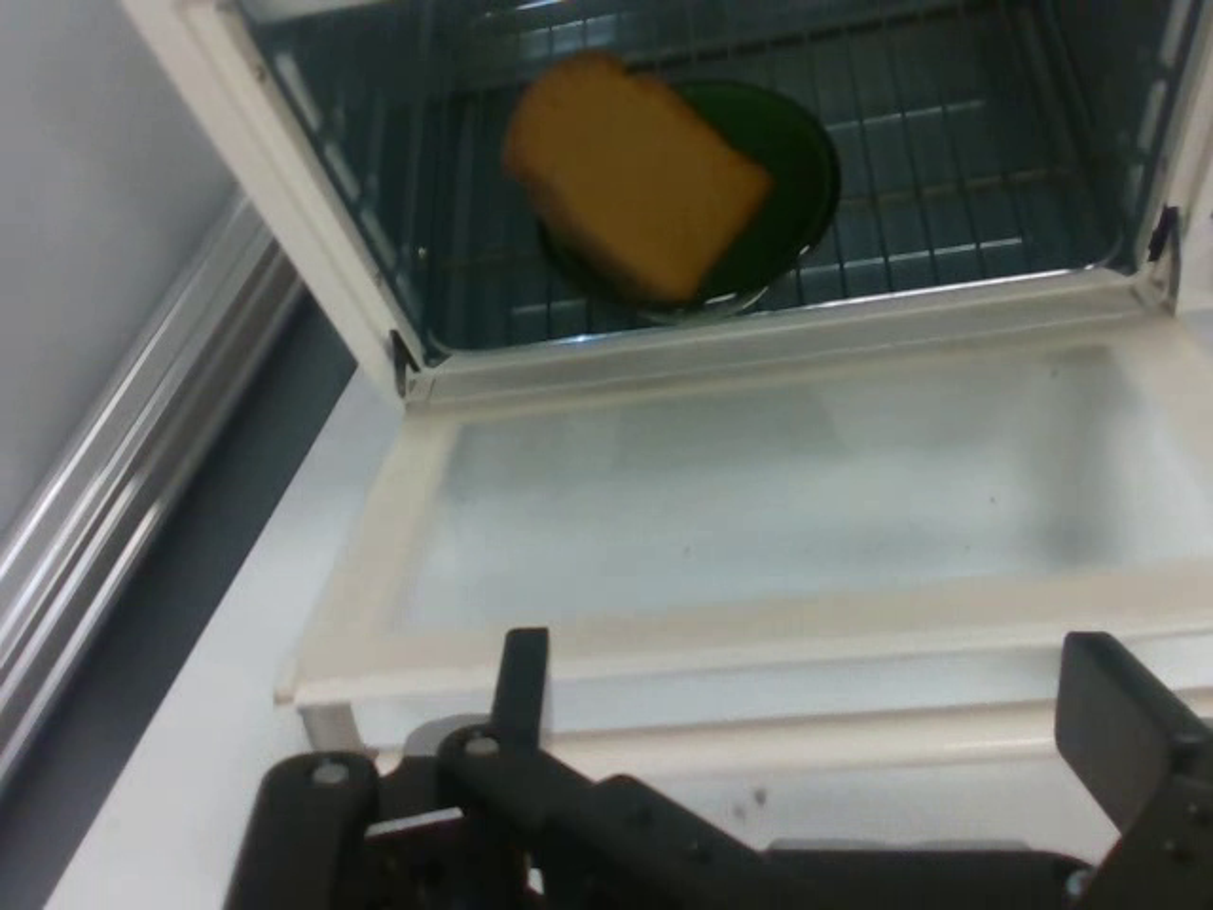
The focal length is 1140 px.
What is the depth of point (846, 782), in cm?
52.9
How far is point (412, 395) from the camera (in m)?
0.64
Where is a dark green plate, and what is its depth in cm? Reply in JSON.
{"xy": [764, 124], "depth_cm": 61.7}
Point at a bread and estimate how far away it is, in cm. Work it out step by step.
Pixel: (620, 169)
Edge pixels: (526, 94), (725, 249)
Apparent size = sqrt((725 - 526)^2 + (249 - 94)^2) = 252 px
Physical size: about 13.0 cm
Depth = focal length * physical size / apparent size = 1140 * 13.0 / 252 = 58.8 cm
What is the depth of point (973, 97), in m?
0.70
